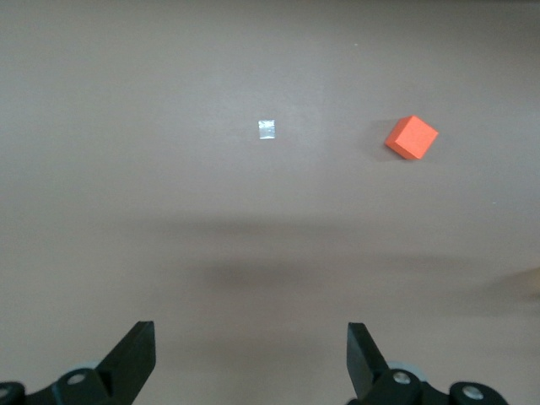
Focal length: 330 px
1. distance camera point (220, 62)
518 millimeters
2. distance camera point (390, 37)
520 millimeters
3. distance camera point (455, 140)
546 millimeters
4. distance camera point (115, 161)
535 millimeters
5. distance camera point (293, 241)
563 millimeters
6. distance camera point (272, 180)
547 millimeters
